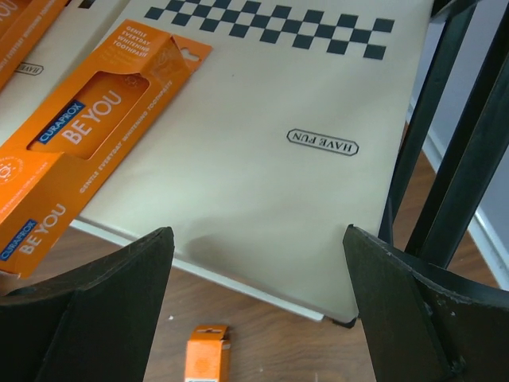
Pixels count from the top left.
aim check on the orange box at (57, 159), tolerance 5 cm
no

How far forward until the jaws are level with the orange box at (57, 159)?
2.5 cm

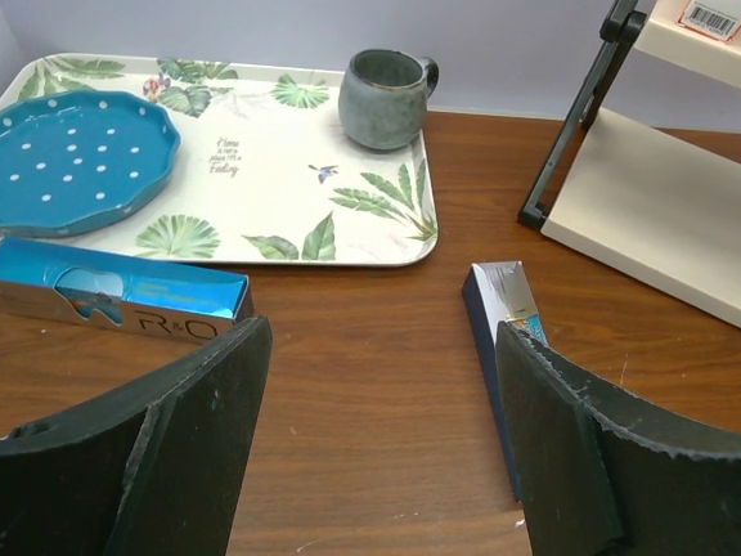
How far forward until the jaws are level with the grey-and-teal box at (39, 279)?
14.6 cm

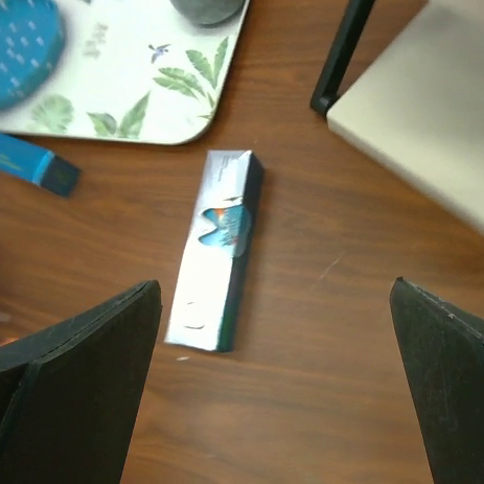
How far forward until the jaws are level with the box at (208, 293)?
11.2 cm

